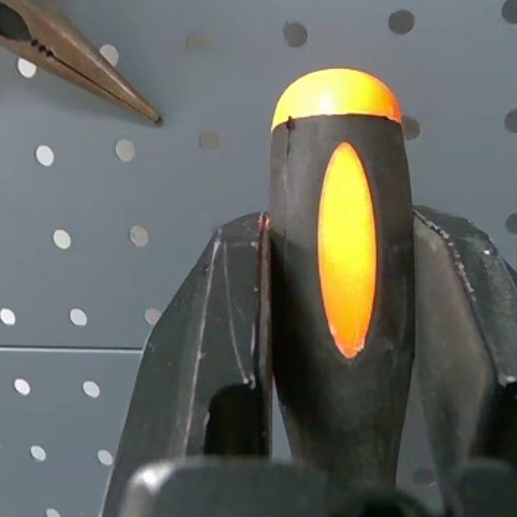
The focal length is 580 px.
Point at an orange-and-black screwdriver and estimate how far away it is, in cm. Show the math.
Location: (340, 265)
Endpoints: (336, 69), (348, 485)
Size in the image = √((348 - 336)² + (485 - 69)²) = 416 px
Actual size ≈ 6.7 cm
Distance from the camera = focal length · actual size / size in the image = 580 · 6.7 / 416 = 9.3 cm
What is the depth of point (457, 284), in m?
0.077
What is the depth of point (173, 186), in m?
0.155
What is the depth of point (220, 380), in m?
0.065
